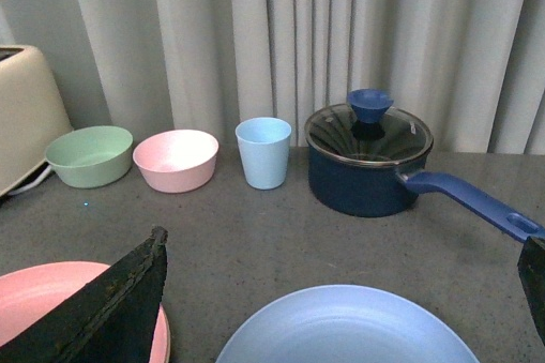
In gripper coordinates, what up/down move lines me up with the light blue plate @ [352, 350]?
0.271 m down
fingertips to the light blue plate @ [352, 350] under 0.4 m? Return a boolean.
True
